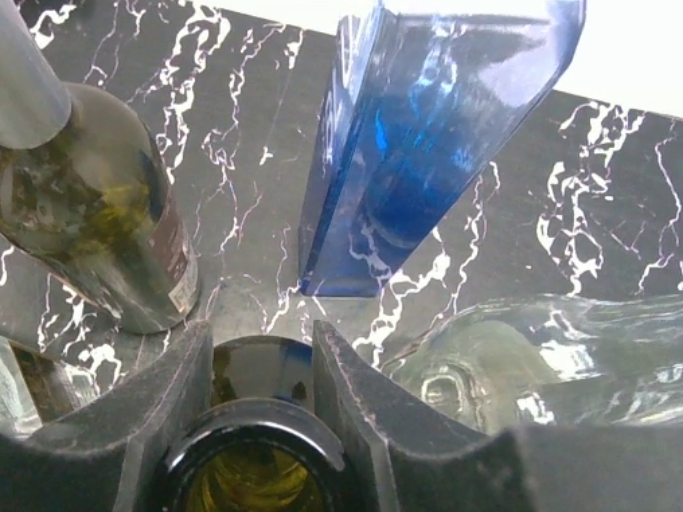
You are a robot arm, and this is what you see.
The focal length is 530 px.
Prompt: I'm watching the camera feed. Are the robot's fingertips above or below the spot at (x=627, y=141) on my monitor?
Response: In the photo, the robot's fingertips are below the spot at (x=627, y=141).

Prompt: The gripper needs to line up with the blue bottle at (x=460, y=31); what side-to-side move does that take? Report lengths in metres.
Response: Estimate: 0.051 metres right.

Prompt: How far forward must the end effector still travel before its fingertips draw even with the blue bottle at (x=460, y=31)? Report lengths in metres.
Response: About 0.053 metres.

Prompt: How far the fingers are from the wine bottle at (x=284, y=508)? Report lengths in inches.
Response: About 2.1 inches straight-line.

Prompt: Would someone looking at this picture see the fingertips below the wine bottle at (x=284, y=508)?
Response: No.

